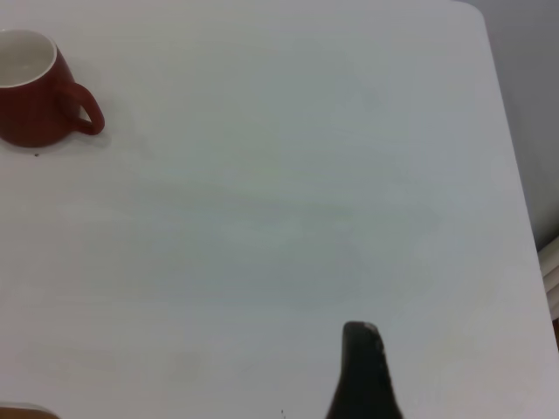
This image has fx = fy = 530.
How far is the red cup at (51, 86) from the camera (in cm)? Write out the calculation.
Physical size ≈ 10.3 cm
Endpoints: (51, 40), (51, 143)
Apparent size = 143 - 40 = 103 px
Distance = focal length × physical size / apparent size = 530 × 10.3 / 103 = 53.0 cm
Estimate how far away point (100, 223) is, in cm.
51.7
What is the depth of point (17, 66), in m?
0.526
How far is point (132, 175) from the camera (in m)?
0.547
